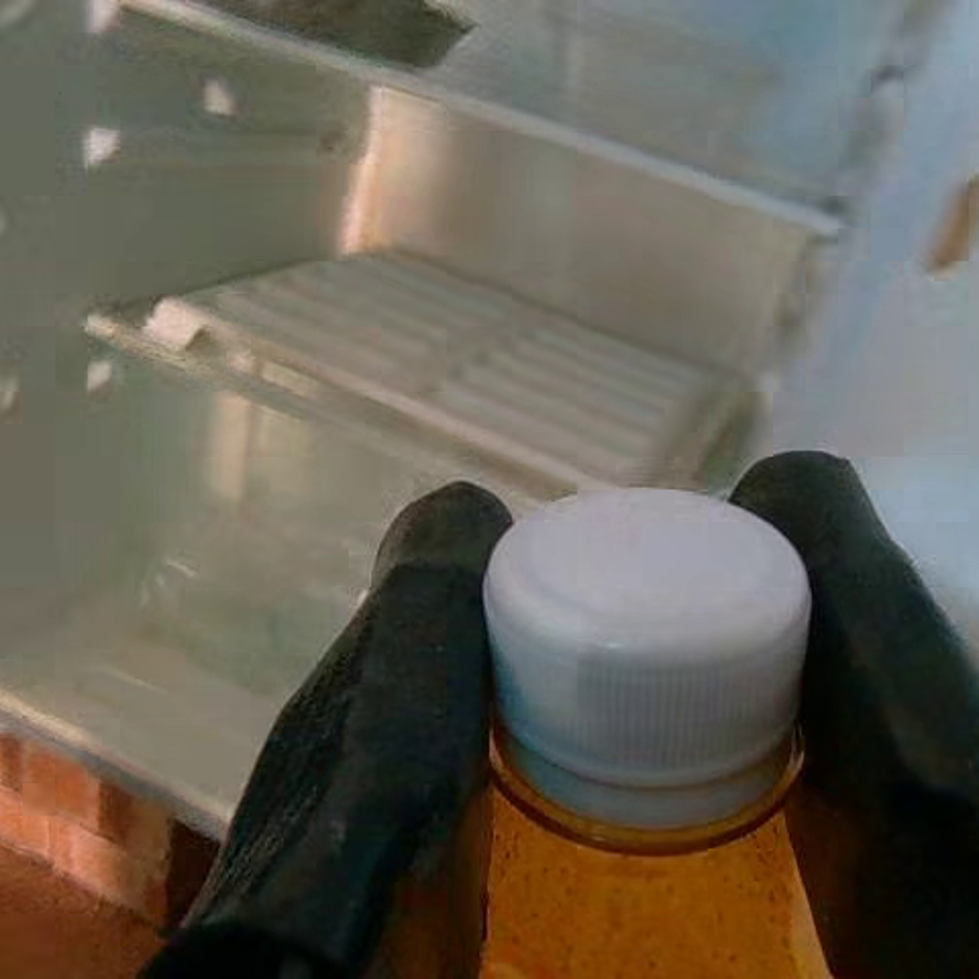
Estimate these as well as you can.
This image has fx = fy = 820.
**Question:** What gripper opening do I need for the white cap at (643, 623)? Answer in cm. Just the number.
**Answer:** 2.6

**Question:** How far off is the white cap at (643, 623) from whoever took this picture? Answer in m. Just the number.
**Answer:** 0.063

